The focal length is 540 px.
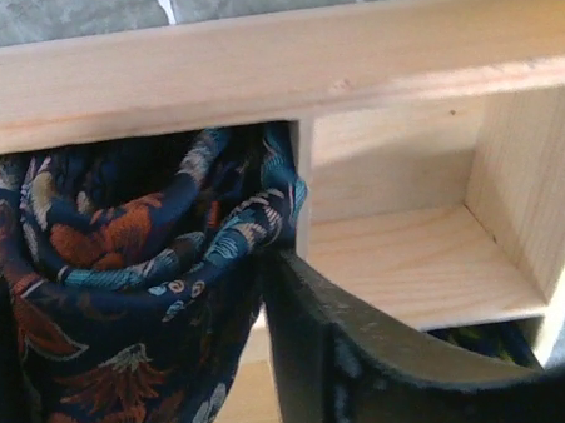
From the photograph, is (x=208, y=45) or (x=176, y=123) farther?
(x=208, y=45)

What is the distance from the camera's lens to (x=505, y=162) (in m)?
0.18

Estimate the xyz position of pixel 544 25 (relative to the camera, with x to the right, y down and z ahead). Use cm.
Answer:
(6.1, -4.4, 13.9)

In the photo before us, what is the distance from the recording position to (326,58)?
0.13 metres

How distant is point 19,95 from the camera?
0.12 metres

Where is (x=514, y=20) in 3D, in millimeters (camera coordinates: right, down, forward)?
(56, -47, 143)

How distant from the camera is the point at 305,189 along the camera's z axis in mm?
126

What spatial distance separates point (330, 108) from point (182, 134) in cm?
3.2

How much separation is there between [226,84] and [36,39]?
0.07 metres

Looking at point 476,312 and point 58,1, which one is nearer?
point 58,1

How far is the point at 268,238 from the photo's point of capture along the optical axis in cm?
11.5

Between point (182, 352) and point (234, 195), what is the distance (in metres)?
0.04

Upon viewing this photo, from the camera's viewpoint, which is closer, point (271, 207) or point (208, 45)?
point (271, 207)

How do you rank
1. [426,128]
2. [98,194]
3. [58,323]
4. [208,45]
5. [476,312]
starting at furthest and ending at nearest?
[426,128] → [476,312] → [208,45] → [98,194] → [58,323]

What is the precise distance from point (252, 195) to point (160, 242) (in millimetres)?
24

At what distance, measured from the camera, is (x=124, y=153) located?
11.5cm

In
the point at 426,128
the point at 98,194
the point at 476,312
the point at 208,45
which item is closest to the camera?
the point at 98,194

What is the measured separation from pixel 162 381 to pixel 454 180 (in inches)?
5.52

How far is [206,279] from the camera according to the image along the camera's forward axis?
0.332 ft

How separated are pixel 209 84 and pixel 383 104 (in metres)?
0.04

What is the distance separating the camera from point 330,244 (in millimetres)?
197

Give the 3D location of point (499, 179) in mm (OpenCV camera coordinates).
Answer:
(68, -11, 189)

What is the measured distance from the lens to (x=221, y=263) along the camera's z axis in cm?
10.4
